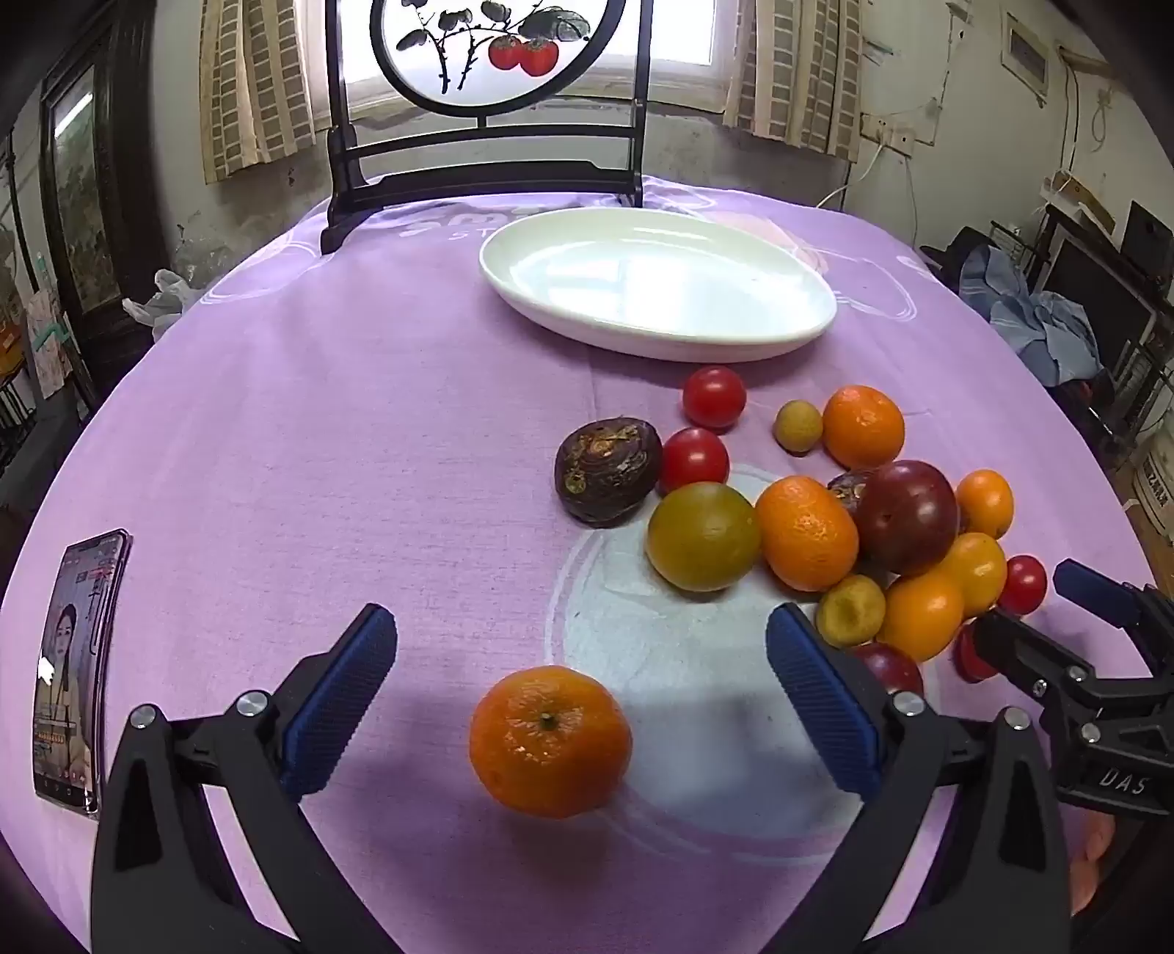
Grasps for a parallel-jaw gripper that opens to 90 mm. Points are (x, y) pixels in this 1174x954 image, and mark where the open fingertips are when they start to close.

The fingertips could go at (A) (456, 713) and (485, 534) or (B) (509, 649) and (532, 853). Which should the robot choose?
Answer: B

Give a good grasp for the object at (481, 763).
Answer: [[443, 771], [655, 715]]

